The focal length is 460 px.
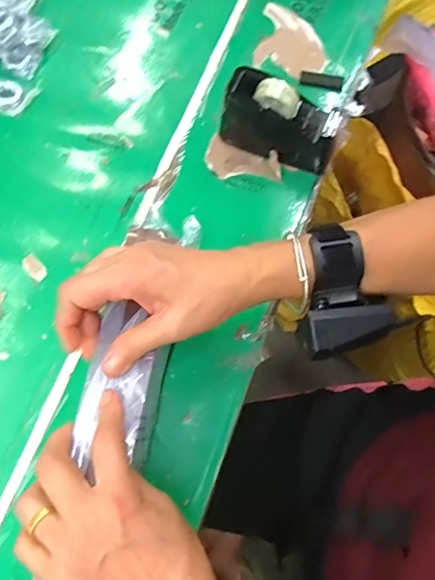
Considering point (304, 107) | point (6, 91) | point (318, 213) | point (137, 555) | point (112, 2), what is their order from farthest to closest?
point (318, 213) > point (112, 2) > point (6, 91) > point (304, 107) > point (137, 555)

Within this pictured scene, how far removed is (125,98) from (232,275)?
0.29 meters

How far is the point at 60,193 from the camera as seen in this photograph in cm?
47.4

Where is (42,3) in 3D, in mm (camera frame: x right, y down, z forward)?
(-195, -319, 546)

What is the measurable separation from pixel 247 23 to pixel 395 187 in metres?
0.33

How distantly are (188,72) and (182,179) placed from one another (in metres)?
0.13

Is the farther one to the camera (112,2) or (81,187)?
(112,2)

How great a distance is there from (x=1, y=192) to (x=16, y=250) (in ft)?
0.22

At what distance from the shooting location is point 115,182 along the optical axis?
478 mm

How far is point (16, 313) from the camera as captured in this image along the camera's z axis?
435 millimetres

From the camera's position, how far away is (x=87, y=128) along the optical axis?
1.633 ft

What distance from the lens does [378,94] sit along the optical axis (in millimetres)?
814

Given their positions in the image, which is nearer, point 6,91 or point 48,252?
point 48,252

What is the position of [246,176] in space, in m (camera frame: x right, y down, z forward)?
(0.030, -0.115, 0.479)

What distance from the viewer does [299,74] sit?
1.694 feet

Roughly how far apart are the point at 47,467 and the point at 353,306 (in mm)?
232

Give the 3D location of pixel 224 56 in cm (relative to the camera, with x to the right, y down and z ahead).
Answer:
(0.9, -25.3, 51.8)

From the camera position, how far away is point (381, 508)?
0.34 meters

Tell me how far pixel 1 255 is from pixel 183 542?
31.5 cm

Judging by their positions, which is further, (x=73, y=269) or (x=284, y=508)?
(x=284, y=508)

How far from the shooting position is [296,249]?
0.33 meters

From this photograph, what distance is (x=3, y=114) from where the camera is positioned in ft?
1.63

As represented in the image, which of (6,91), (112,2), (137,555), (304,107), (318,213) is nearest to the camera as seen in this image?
(137,555)
